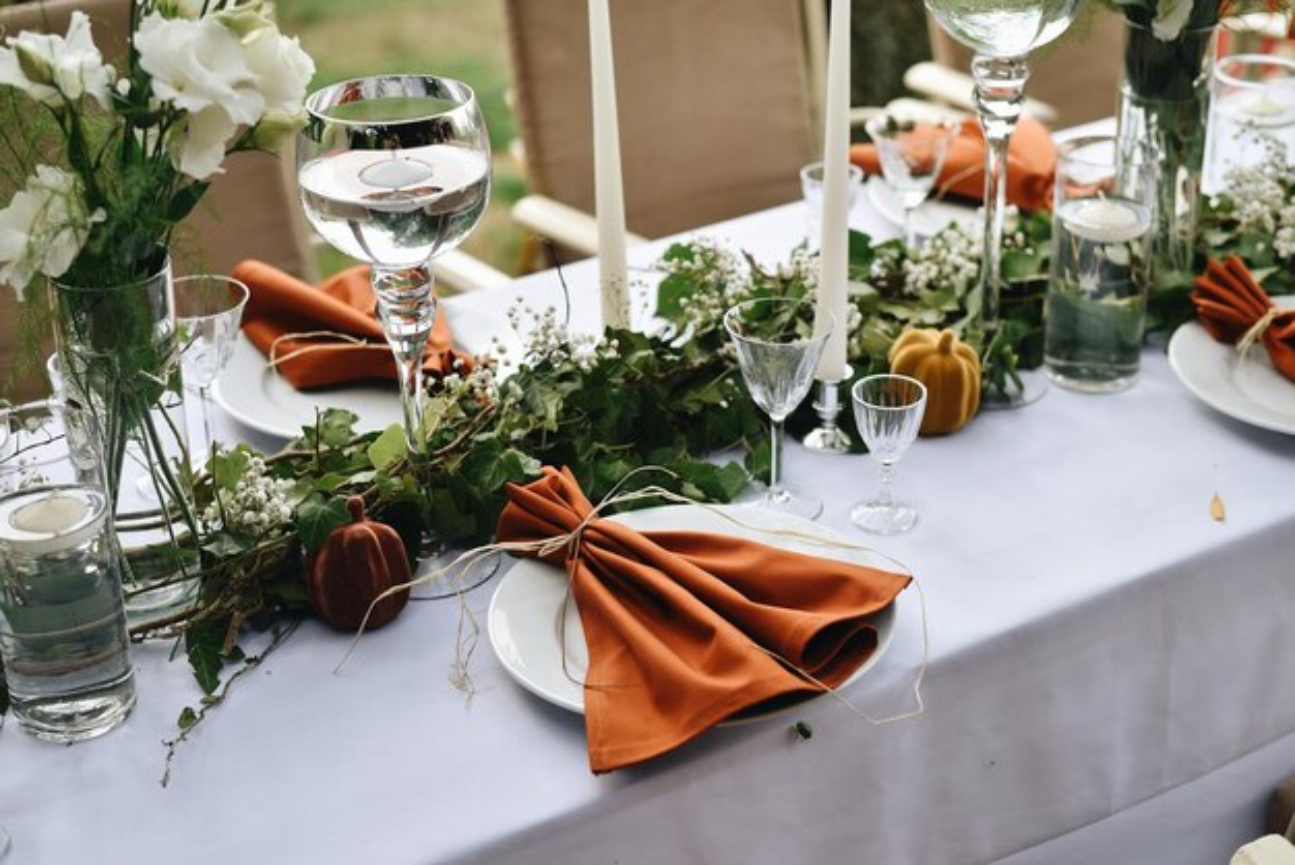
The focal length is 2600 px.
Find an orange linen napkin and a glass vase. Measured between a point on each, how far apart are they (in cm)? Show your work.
Orange linen napkin: pixel (694, 621), depth ≈ 165.6 cm
Glass vase: pixel (137, 429), depth ≈ 168.4 cm
Difference in the image plane ≈ 38.1 cm
Depth difference = 168.4 − 165.6 = 2.8 cm
Straight-line distance = √(difference in the image plane² + depth difference²) = √(38.1² + 2.8²) = 38.2 cm
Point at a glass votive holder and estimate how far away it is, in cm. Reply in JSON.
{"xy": [1097, 267], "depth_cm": 199.9}
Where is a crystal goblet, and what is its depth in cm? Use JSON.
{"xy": [398, 216], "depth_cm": 167.8}
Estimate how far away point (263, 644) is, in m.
1.72
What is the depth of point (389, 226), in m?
1.68
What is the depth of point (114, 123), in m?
1.60
